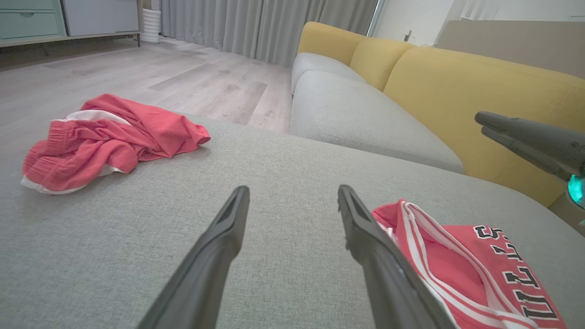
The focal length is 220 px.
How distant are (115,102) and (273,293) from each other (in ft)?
1.049

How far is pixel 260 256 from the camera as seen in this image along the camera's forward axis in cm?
22.6

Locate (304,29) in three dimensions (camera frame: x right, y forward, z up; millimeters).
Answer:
(136, 2612, 1728)

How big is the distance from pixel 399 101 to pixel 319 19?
8.447 feet

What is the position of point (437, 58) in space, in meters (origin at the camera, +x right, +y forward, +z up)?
(0.732, 1.108, 0.593)

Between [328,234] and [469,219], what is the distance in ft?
0.861

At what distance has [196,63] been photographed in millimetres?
2348

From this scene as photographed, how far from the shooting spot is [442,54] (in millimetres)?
1104

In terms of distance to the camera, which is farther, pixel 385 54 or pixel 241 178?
pixel 385 54

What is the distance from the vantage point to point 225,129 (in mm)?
444

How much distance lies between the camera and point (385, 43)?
1.772 metres

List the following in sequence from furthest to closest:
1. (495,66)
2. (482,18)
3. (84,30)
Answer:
1. (84,30)
2. (482,18)
3. (495,66)

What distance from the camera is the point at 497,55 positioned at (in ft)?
3.576

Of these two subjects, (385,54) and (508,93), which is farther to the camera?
(385,54)

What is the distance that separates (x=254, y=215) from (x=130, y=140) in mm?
190

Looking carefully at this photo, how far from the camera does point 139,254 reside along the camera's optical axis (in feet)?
0.660

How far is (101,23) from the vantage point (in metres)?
1.803
